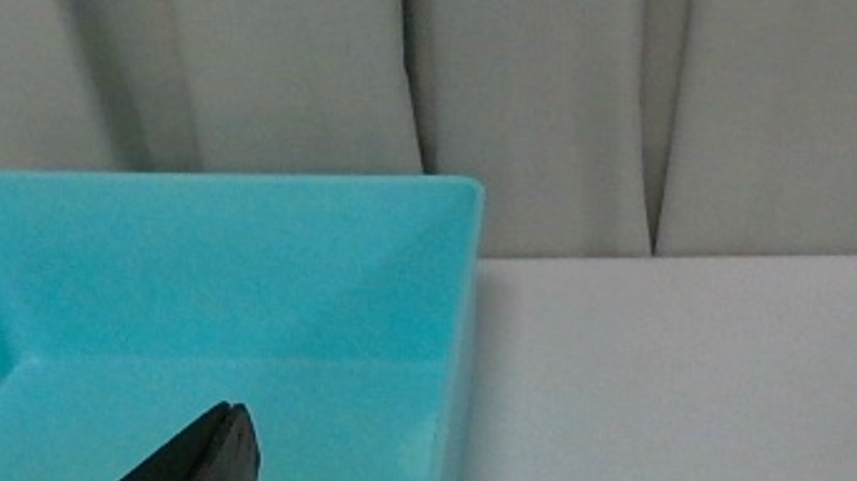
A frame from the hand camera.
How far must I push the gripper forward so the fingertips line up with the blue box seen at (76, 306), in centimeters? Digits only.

30.4

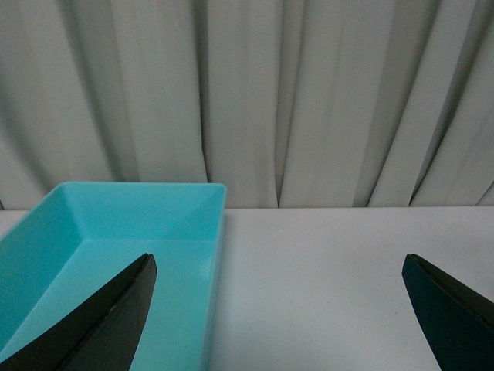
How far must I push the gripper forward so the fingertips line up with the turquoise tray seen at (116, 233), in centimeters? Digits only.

30.5

